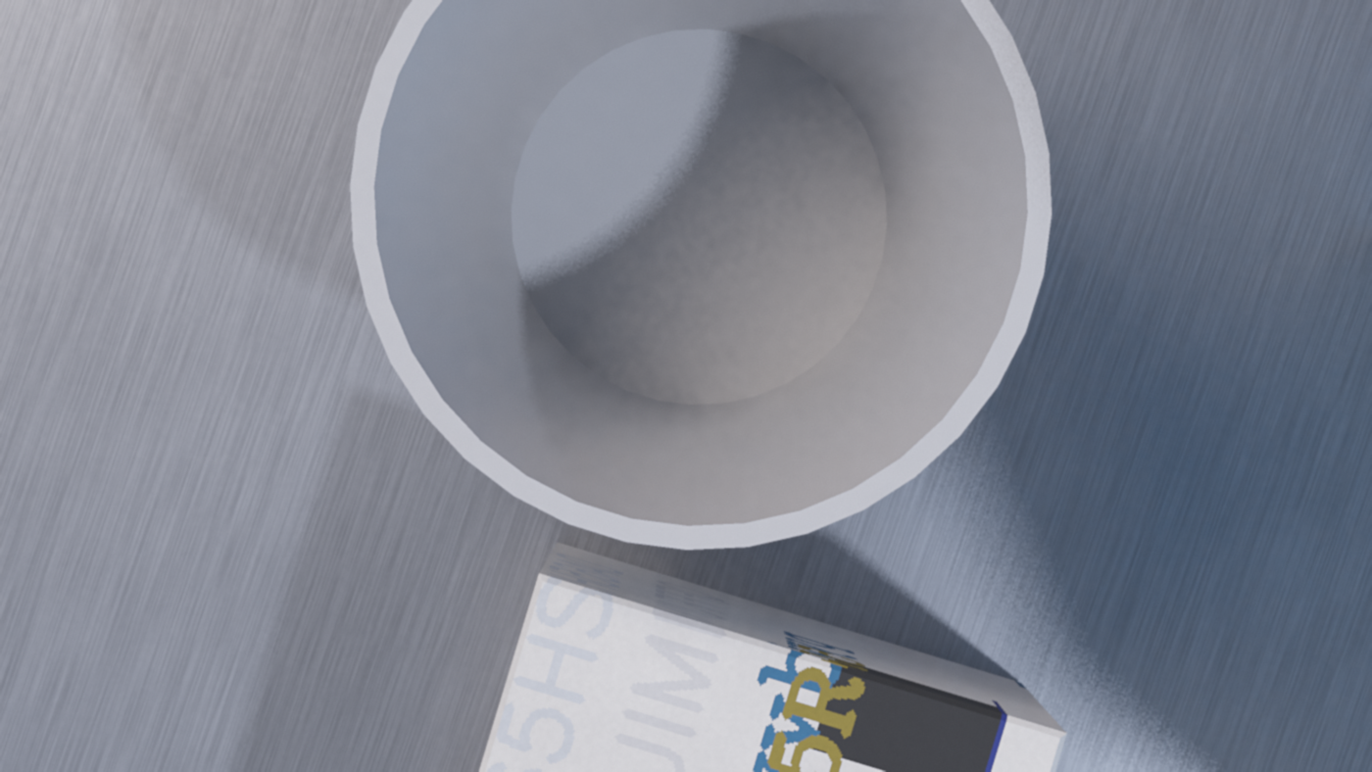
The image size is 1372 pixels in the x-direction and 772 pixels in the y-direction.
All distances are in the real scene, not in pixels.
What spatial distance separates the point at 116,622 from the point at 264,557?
24 mm

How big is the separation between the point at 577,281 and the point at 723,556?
47 millimetres

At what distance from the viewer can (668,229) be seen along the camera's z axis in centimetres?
52.3

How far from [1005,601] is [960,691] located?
5.1cm

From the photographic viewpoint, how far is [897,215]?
0.515 meters

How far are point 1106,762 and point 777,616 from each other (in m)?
0.058

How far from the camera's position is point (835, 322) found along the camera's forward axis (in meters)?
0.523

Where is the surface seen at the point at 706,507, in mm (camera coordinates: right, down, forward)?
(3, 16, 453)

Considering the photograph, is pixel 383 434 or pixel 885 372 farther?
pixel 383 434

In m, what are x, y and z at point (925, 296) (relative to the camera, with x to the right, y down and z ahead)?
(0.033, -0.013, 0.488)

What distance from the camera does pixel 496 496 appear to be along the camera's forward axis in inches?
20.76

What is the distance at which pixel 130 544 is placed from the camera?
0.528m

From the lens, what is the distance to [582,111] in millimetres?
522

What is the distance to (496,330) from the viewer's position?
0.492 meters

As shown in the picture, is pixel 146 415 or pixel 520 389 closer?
pixel 520 389

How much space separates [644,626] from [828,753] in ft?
0.097

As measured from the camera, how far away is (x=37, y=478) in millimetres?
527

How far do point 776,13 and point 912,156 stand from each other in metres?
0.029

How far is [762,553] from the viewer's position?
528mm

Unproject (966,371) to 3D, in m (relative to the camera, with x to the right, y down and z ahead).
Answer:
(0.036, -0.002, 0.448)

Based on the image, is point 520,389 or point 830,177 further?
point 830,177
